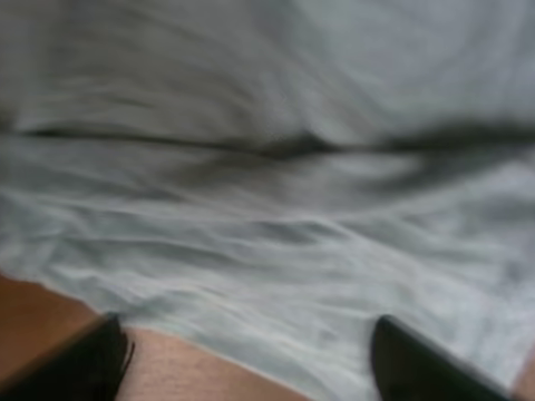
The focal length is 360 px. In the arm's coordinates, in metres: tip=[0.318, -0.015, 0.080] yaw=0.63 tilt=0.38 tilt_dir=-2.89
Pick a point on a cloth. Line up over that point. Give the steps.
Cloth: at (279, 170)
Where the gripper would land: (311, 224)
Error right in the picture ≈ -0.015 m
Error up in the picture ≈ 0.025 m
Picture right, in the arm's axes = (cos(yaw), sin(yaw)) = (cos(0.63), sin(0.63)) = (0.808, 0.589)
Picture up, in the arm's axes = (-sin(yaw), cos(yaw)) = (-0.589, 0.808)
Move = error right · picture right + error up · picture up = -0.015 · (0.808, 0.589) + 0.025 · (-0.589, 0.808) = (-0.027, 0.011) m
Target = tip + move = (0.318, -0.015) + (-0.027, 0.011) = (0.291, -0.004) m
Distance to move = √((-0.027)² + 0.011²) = 0.029 m
Lined up to begin with (within 0.02 m)? 0.029 ≥ 0.02, so no
